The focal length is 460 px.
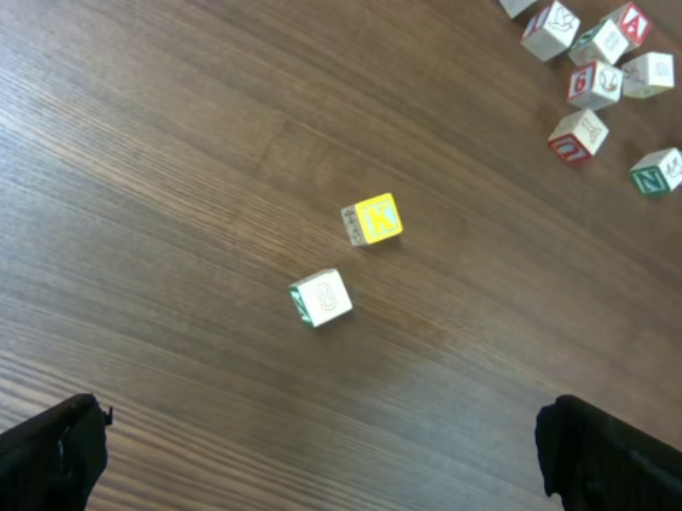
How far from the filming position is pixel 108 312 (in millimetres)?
292

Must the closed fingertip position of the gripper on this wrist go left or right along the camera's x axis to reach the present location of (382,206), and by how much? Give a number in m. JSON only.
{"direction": "right", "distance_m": 0.032}

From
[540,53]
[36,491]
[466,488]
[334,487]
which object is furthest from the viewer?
[540,53]

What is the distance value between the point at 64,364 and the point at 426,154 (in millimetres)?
298

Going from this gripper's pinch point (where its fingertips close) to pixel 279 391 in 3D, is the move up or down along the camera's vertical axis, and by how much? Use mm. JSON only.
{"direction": "down", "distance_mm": 62}

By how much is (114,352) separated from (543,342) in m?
0.340

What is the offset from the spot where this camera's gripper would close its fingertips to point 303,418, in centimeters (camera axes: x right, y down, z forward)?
(-2.4, 8.3, 23.6)

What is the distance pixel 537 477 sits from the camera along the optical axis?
395mm

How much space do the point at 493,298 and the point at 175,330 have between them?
25.2 centimetres

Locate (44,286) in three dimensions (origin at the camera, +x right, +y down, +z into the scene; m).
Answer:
(-0.184, 0.019, 0.280)

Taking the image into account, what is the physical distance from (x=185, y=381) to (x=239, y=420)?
0.047m

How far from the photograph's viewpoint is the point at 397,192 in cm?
36.2

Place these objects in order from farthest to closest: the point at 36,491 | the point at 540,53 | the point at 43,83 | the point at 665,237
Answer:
1. the point at 665,237
2. the point at 540,53
3. the point at 43,83
4. the point at 36,491

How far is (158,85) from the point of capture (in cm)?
30.7

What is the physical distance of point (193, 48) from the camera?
0.316m

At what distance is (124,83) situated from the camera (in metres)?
0.300

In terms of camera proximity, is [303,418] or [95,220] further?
[303,418]

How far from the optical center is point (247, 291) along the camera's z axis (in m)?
0.321

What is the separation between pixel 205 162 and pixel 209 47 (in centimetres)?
8.2

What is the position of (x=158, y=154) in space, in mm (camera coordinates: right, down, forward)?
(-122, -68, 305)

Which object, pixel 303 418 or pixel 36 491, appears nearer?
pixel 36 491

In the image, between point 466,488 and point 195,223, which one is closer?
point 195,223

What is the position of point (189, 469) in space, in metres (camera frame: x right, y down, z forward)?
(-0.102, 0.143, 0.304)

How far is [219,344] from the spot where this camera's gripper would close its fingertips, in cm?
23.4

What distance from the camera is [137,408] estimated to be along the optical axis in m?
0.295

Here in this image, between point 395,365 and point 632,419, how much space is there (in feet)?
0.829

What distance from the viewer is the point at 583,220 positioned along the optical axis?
422 mm
